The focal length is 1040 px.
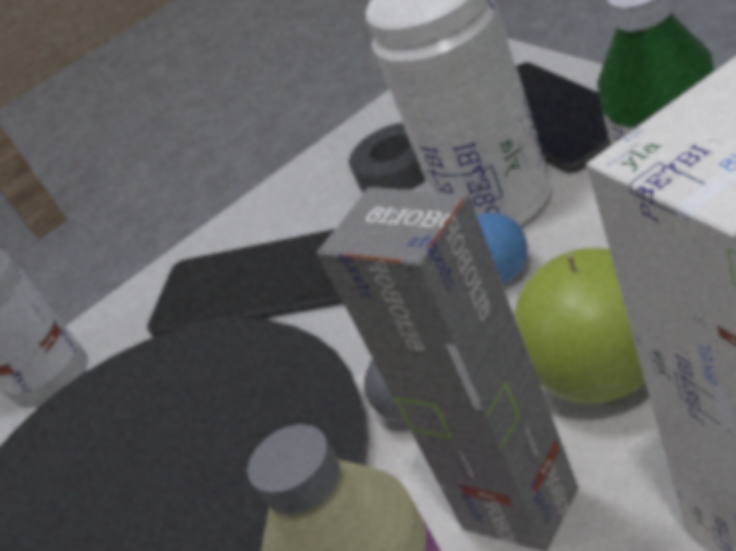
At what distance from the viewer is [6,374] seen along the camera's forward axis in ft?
2.283

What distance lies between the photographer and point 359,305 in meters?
0.405

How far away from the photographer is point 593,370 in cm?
48.7

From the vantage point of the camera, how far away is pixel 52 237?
276.9 cm

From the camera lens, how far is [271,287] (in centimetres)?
70.5

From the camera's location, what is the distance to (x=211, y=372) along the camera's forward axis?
2.148 feet

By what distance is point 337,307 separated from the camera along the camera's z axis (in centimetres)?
67.6

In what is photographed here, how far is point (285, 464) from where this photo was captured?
0.364 metres
